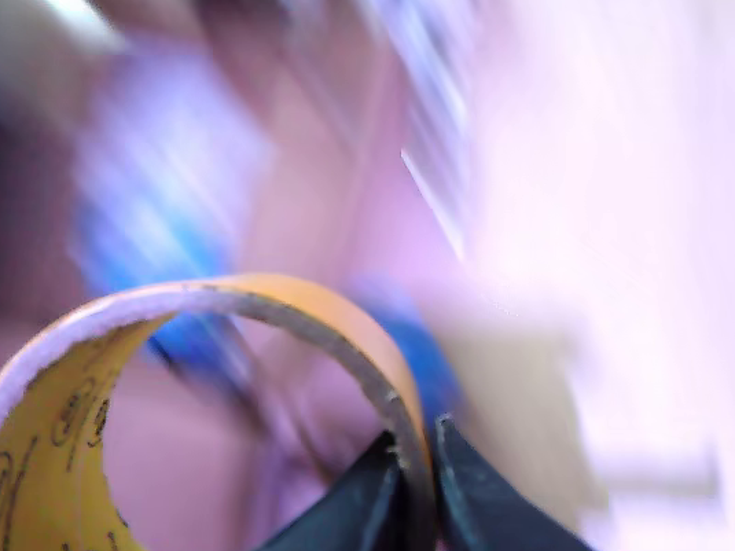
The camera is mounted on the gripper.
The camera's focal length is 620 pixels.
Prompt: How far is the tape roll located at (52, 441) from where the picture was taken?
A. 12.9 cm B. 27.7 cm
Response: A

Prompt: What's the range from the camera to the spot at pixel (109, 360)?
A. 5.0 cm B. 13.7 cm C. 3.0 cm D. 8.3 cm
Response: B

Prompt: Tell me if the spot at pixel (734, 302) is farther away than the spot at pixel (279, 26).
A. Yes B. No
Response: B

Prompt: At what distance from the camera does the spot at pixel (616, 169) appear?
A. 56.0 cm B. 31.4 cm
Response: B

Prompt: Camera distance of the spot at pixel (370, 252)?
A. 70.0 cm B. 36.2 cm
Response: B

Prompt: Distance of the spot at pixel (264, 531) from the lens?
A. 32.9 cm B. 22.1 cm
Response: A

